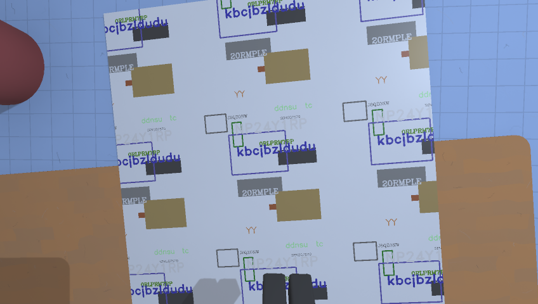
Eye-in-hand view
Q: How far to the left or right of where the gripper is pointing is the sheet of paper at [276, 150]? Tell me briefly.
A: From here, 0.3cm to the left.
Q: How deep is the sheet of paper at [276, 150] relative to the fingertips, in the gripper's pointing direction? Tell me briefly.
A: Approx. 8.0cm.
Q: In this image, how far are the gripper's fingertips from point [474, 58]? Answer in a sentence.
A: I estimate 17.5cm.
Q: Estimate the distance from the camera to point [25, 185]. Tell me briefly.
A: 22.2cm, roughly.
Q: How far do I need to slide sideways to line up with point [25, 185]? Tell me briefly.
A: 18.3cm to the left or so.
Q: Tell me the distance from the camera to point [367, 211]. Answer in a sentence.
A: The depth is 20.1cm.
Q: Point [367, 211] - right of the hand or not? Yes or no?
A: Yes
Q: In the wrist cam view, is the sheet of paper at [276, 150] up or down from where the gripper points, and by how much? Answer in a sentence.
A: That's 3.0cm up, gripper frame.
